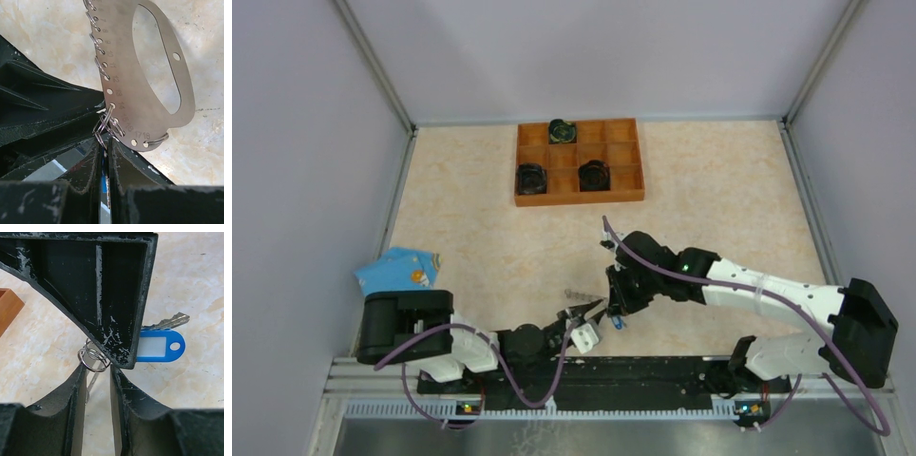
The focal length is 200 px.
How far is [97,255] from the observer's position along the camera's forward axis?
0.088 meters

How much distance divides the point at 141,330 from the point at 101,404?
0.141 meters

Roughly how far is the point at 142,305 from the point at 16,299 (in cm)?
39.4

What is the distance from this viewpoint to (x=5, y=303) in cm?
40.0

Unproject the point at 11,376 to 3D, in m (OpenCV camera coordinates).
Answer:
(-0.167, 0.054, 0.322)

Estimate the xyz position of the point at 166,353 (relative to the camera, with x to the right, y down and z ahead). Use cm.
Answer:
(3.4, 0.6, 13.0)

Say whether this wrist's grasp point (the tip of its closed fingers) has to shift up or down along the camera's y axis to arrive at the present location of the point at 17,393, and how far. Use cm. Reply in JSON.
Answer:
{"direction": "down", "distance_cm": 5.6}

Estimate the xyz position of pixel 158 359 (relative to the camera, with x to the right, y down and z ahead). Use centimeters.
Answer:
(3.0, 1.0, 13.2)

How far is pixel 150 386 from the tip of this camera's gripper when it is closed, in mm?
99

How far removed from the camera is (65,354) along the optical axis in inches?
11.96

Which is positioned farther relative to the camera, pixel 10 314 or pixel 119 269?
pixel 10 314

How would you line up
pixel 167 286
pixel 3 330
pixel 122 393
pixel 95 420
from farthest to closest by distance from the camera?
1. pixel 3 330
2. pixel 167 286
3. pixel 95 420
4. pixel 122 393

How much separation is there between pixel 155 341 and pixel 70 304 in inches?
2.21

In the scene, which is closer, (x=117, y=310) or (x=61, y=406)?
(x=61, y=406)

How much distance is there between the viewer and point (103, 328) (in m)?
0.119

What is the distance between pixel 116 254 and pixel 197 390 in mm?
168

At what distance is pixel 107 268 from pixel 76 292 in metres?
0.024

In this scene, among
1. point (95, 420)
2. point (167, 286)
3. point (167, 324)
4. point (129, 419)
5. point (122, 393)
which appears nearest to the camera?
point (129, 419)

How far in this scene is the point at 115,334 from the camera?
0.391 feet

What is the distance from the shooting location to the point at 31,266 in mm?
97

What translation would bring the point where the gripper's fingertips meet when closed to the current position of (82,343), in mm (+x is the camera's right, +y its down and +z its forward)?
(-34, -20, 156)

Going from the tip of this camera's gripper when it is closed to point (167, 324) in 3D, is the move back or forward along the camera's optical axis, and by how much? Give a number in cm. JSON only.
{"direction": "back", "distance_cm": 2.4}

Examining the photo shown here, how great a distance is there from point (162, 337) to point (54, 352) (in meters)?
0.228

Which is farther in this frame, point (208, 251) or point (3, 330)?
point (3, 330)

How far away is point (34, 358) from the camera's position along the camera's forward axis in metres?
0.325

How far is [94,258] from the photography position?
0.321 ft

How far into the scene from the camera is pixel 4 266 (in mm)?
95
